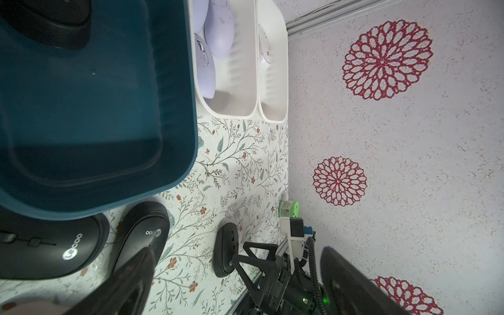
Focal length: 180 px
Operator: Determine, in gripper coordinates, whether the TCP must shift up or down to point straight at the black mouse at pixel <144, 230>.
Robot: down
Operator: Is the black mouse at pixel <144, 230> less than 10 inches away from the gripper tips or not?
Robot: Yes
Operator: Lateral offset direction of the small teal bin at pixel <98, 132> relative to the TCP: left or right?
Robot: left
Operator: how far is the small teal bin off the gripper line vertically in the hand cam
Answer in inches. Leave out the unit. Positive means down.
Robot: -1
